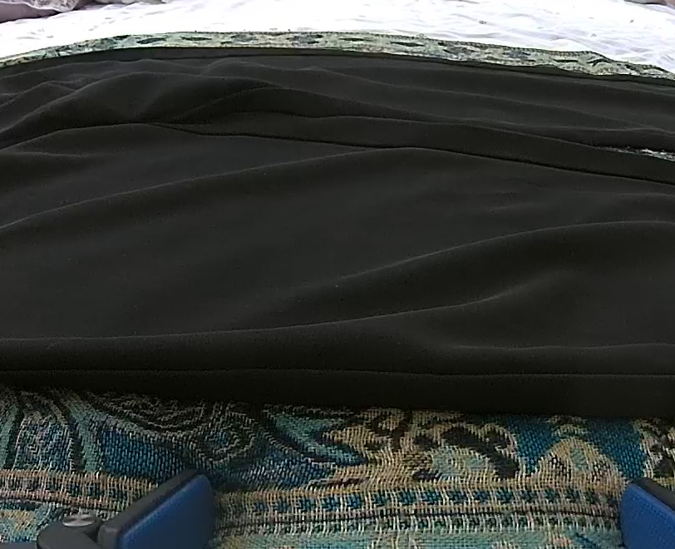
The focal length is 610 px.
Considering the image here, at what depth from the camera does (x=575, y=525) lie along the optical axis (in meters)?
0.13

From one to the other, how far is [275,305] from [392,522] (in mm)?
89

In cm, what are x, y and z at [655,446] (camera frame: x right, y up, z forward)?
(8.6, -4.6, 14.9)

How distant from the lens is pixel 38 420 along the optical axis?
0.537ft

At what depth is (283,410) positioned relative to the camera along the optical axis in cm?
16.8

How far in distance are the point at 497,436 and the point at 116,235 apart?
0.17 meters

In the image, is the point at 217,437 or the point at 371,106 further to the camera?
the point at 371,106

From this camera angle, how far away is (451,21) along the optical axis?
0.79 m

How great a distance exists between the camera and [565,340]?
0.615 ft

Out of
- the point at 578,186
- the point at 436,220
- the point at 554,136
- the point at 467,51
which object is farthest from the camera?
the point at 467,51

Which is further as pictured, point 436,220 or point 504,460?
point 436,220

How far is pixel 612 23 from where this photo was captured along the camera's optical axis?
932mm

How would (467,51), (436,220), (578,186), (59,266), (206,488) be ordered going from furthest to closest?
(467,51), (578,186), (436,220), (59,266), (206,488)

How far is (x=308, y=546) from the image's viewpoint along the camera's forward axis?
0.423 feet

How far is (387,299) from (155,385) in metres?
0.08

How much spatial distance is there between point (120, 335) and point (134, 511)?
105 mm

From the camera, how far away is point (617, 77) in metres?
0.55

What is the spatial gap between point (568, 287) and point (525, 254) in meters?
0.02

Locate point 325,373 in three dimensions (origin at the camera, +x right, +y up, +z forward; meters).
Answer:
(-0.003, -0.027, 0.166)

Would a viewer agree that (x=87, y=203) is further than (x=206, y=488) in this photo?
Yes

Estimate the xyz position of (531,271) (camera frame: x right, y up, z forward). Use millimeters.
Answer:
(71, 2, 220)

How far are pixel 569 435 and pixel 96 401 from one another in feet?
0.44

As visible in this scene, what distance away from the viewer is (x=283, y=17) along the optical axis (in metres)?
0.80
